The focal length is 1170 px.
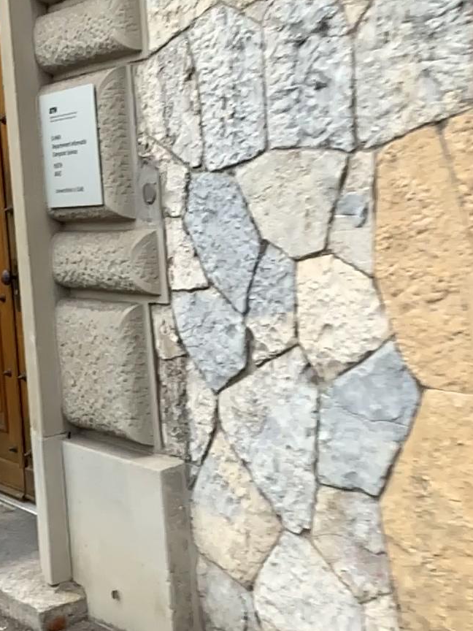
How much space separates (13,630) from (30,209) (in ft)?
4.89

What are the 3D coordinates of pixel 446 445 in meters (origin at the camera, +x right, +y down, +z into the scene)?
(0.49, 0.30, 2.78)

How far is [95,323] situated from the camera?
3998 millimetres

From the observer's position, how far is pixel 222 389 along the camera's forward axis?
351 cm

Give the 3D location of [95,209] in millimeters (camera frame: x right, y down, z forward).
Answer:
(-476, -360, 3922)

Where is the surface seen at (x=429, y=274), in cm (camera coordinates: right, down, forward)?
(45, -10, 275)

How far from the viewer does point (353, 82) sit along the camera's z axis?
2.88 m

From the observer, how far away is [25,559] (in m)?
4.64

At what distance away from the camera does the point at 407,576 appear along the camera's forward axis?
296 centimetres

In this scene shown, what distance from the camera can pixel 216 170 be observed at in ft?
11.1

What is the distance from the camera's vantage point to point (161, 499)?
149 inches

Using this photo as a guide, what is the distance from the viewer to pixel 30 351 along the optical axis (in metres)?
4.22

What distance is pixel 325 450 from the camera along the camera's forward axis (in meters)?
3.15

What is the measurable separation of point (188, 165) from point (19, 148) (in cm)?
78
